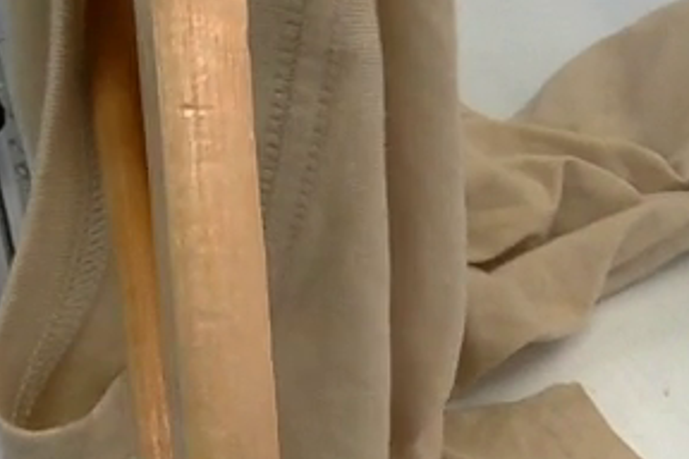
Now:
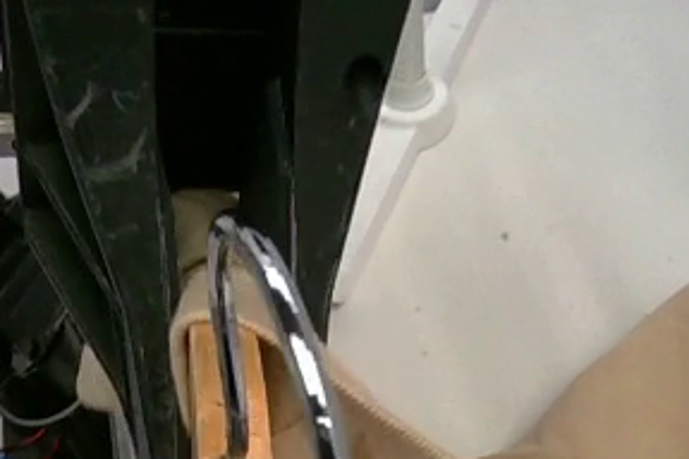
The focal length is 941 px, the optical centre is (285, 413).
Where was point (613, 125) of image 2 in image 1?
out of view
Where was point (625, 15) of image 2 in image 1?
out of view
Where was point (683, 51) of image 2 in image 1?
out of view
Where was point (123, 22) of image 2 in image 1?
moved
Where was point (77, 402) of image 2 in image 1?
out of view
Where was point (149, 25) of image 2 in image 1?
moved
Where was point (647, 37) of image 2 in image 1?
out of view
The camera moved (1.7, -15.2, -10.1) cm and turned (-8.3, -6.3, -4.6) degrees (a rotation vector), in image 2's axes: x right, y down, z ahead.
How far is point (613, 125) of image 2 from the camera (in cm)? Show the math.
In image 1: out of view, so can't triangulate
Depth by eye ≈ 64.6 cm
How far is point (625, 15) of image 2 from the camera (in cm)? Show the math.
In image 1: out of view, so can't triangulate
Depth by eye ≈ 70.7 cm
